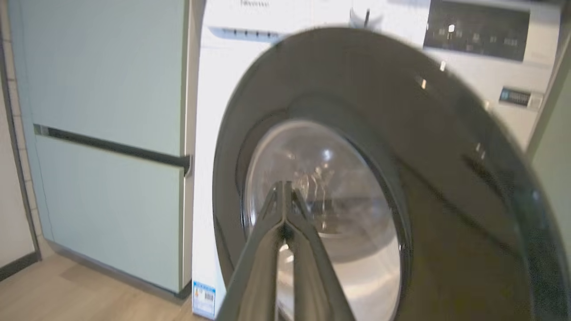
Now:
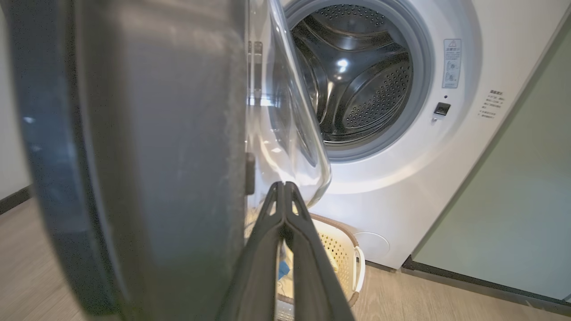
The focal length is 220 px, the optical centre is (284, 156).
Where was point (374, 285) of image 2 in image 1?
out of view
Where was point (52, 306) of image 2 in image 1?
out of view
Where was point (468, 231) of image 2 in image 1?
out of view
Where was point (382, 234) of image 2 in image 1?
out of view
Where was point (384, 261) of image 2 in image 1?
out of view
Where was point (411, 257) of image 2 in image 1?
out of view
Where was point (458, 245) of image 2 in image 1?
out of view
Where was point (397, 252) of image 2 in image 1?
out of view
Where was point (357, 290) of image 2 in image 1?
out of view
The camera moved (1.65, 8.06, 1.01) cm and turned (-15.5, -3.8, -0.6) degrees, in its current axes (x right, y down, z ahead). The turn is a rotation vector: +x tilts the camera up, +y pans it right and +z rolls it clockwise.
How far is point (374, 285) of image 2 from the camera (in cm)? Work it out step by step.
Same point in image 1: out of view, so can't triangulate
Depth ≈ 59.2 cm
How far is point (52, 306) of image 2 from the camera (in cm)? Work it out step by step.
Same point in image 1: out of view, so can't triangulate
Depth ≈ 47.3 cm
